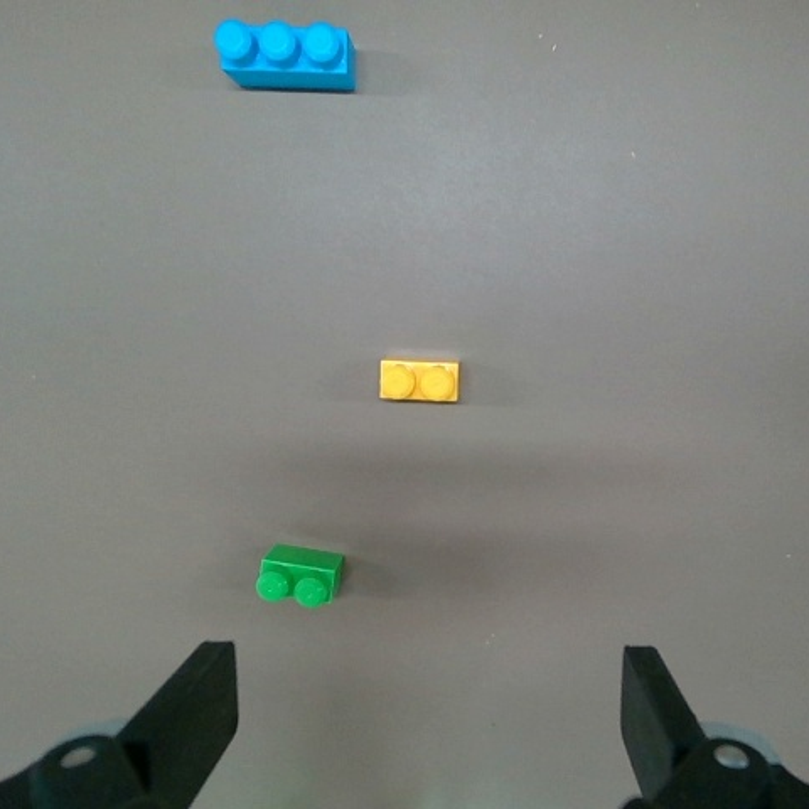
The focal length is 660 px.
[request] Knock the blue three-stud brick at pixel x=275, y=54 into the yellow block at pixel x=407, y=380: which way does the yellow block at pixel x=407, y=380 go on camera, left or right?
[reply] Right
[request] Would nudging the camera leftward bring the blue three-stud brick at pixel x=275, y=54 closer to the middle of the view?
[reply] Yes
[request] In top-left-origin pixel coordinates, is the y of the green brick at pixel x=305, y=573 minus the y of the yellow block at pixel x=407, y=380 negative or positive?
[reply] Positive
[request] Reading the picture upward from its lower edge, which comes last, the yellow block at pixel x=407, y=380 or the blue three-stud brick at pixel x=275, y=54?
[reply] The blue three-stud brick
